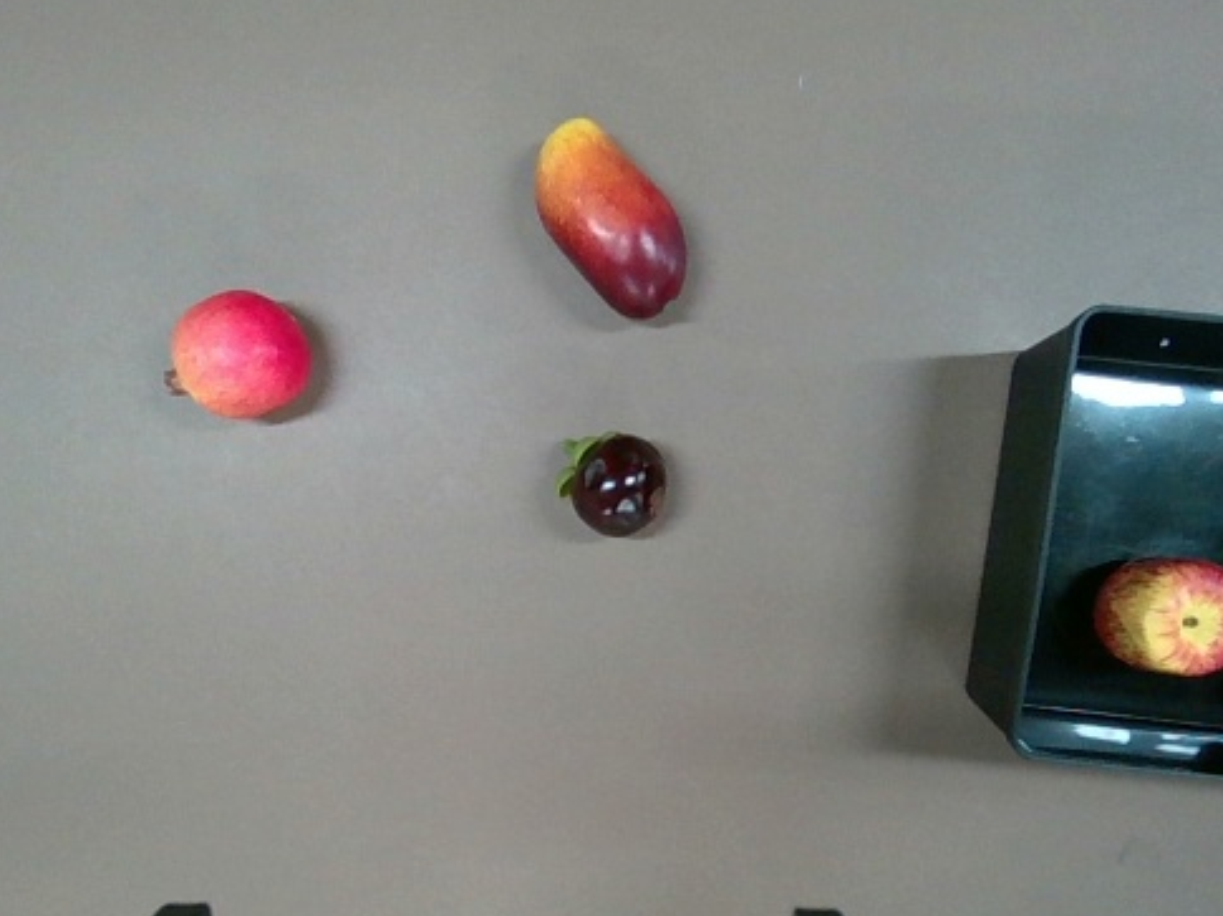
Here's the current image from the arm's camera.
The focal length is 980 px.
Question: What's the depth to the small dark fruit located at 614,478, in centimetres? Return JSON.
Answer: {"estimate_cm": 57.2}

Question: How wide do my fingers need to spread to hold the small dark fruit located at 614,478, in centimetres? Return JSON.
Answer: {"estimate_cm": 6.3}

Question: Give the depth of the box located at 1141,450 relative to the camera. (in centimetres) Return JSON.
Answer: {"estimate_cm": 59.9}

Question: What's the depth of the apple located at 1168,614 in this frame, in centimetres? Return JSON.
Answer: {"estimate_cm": 54.4}

